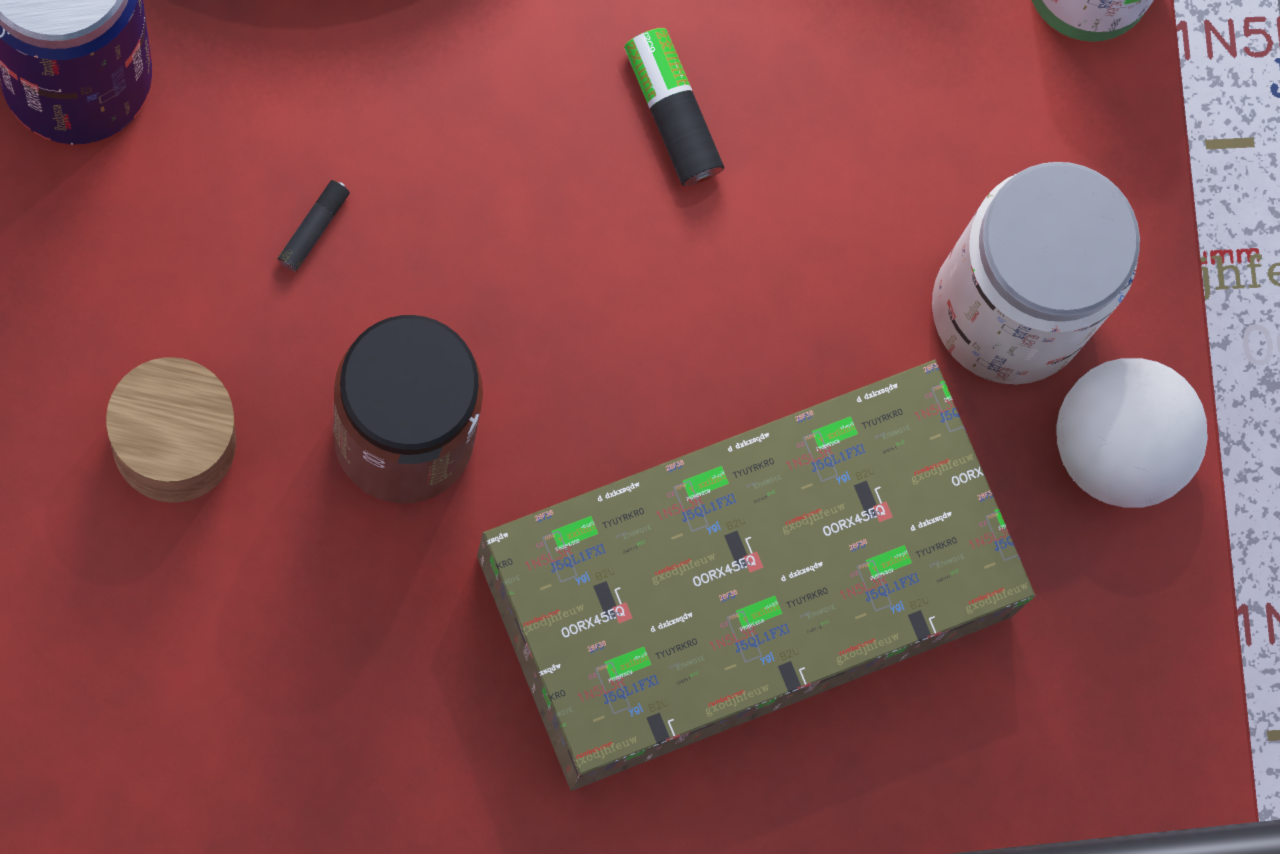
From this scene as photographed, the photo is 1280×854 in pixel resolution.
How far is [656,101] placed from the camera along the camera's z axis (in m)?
1.764

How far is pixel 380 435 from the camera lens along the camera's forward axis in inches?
63.89

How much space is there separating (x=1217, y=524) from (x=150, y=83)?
52.0cm

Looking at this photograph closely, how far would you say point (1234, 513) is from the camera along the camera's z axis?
241.8 cm

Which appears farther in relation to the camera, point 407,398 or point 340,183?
point 340,183

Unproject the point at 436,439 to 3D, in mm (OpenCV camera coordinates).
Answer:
(-85, 5, 1625)

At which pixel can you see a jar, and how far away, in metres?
(406, 409), 1.626 metres

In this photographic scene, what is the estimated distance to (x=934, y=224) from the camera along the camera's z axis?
1.781m

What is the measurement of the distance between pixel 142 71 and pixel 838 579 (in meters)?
0.378

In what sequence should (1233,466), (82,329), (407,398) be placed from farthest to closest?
(1233,466) → (82,329) → (407,398)

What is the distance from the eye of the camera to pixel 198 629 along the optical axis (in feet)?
5.630

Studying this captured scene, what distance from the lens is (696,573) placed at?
1.677 m

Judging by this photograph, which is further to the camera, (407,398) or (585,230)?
(585,230)

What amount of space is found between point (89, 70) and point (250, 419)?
182mm

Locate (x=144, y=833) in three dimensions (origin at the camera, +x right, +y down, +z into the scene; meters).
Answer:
(-0.215, 0.177, 1.696)

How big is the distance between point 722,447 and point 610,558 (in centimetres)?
6.9

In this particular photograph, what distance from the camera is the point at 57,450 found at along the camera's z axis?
5.667 ft

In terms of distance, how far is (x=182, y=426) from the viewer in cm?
168.4
